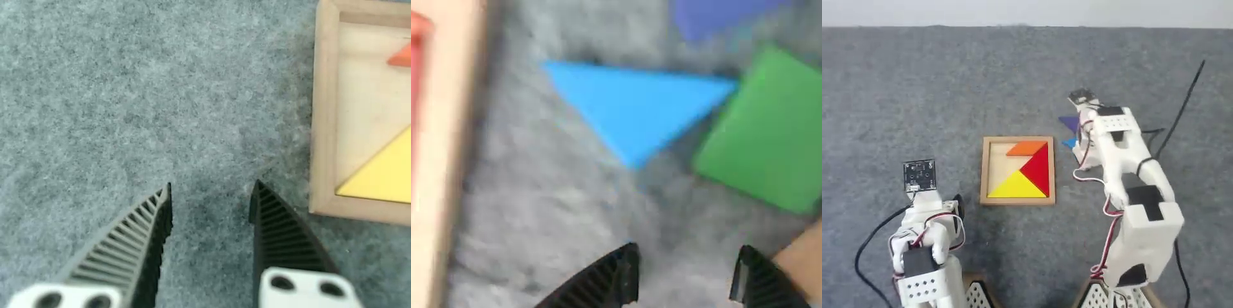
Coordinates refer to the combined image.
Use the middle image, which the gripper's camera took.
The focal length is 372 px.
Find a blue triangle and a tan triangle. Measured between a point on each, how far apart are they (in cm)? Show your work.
Blue triangle: pixel (642, 103), depth ≈ 9.1 cm
Tan triangle: pixel (821, 252), depth ≈ 10.3 cm
Gap in the image plane ≈ 6.2 cm
Depth gap = 10.3 − 9.1 = 1.2 cm
Straight-line distance = √(gap in the image plane² + depth gap²) = √(6.2² + 1.2²) = 6.3 cm
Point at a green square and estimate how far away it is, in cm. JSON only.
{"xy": [787, 132], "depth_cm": 9.6}
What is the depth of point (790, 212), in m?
0.115
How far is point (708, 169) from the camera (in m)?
0.101
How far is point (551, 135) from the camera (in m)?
0.107
